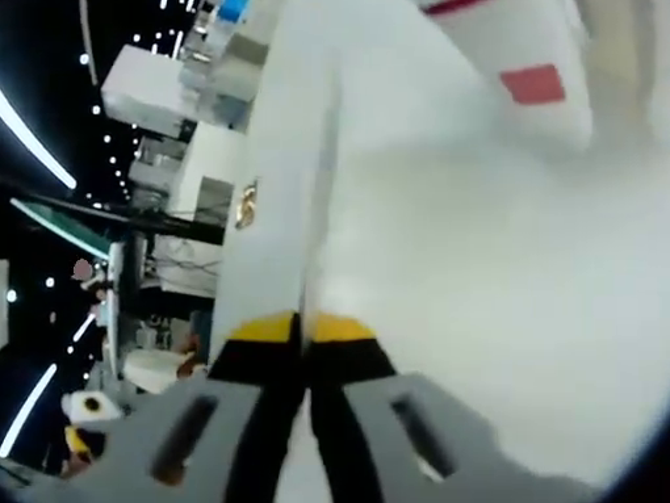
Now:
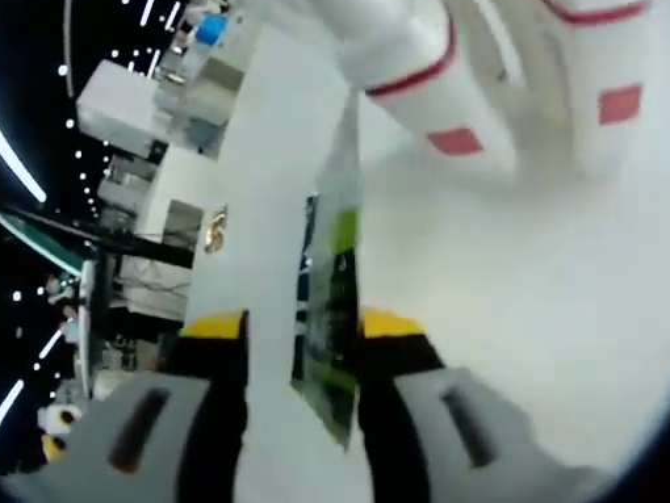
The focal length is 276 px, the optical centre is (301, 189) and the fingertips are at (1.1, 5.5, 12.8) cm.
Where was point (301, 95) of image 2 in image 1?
[331, 60]
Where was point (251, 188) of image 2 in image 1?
[283, 161]
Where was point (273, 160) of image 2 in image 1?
[305, 129]
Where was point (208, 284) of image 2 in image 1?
[241, 261]
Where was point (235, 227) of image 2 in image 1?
[265, 202]
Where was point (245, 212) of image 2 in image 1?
[277, 185]
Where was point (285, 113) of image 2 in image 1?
[315, 80]
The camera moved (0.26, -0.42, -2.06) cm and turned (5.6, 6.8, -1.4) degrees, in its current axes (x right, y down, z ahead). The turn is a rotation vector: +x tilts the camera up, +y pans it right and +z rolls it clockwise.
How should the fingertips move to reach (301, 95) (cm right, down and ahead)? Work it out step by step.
In image 1: (331, 60)
Lens distortion: small
With the camera's turn undone = (331, 60) rotated by (-5.6, -6.8, 1.4) degrees = (300, 93)
Disparity in y = 93 - 95 = -2 px, too small to triangulate
Estimated depth ~ 31.9 cm
Right of the camera ~ 0.0 cm
Down from the camera ~ -11.3 cm
From the fingertips = (right, down, depth) - fingertips = (0.0, -11.3, 31.9) - (1.1, 5.5, 12.8) = (-1.1, -16.8, 19.1) cm
Between the fingers? no
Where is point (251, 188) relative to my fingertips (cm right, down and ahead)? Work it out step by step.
In image 1: (283, 161)
Lens distortion: small
With the camera's turn undone = (283, 161) rotated by (-5.6, -6.8, 1.4) degrees = (250, 187)
Disparity in x = 250 - 251 = -1 px, too small to triangulate
Estimated depth ~ 33.6 cm
Right of the camera = (x - centre x) * depth / focal length = (251 - 301) * 33.6 / 276 = -6.1 cm
Down from the camera = (y - centre y) * depth / focal length = (188 - 189) * 33.6 / 276 = -0.1 cm
From the fingertips = (right, down, depth) - fingertips = (-6.1, -0.1, 33.6) - (1.1, 5.5, 12.8) = (-7.2, -5.6, 20.8) cm
Between the fingers? no
